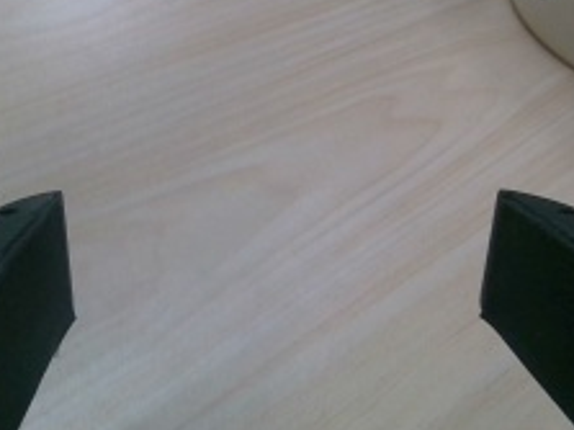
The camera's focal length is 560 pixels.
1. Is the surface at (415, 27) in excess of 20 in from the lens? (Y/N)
N.
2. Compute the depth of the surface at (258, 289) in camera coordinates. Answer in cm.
19.7
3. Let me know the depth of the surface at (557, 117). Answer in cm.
27.5
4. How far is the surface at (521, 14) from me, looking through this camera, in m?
0.305
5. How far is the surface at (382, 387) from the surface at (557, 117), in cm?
16.3
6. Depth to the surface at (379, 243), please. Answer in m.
0.218
